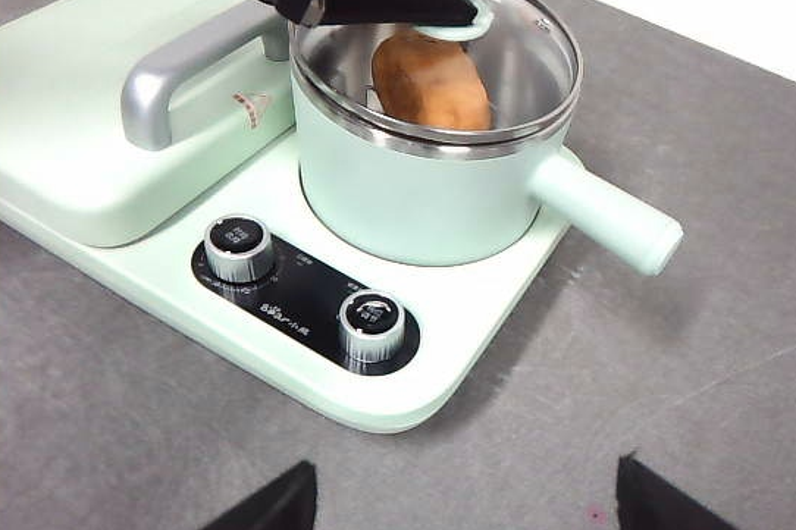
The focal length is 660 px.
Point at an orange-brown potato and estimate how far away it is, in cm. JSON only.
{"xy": [431, 82], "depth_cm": 35.5}
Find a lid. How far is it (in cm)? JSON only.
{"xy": [535, 60], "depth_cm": 38.4}
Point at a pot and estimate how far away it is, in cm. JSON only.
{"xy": [426, 176], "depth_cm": 32.8}
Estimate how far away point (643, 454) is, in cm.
39.6
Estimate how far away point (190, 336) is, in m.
0.36
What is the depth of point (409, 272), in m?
0.38
